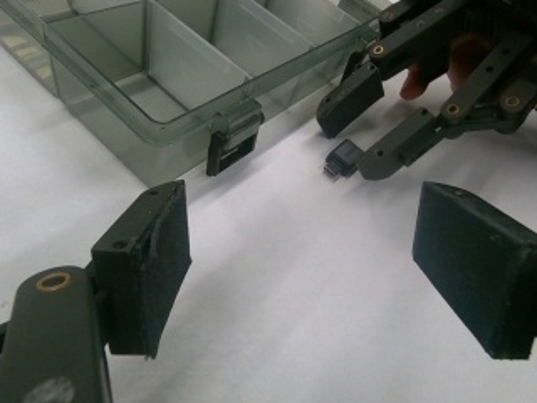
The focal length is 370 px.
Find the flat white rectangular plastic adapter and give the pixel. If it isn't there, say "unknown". unknown
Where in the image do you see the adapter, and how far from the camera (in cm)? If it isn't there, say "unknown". (341,158), 19 cm
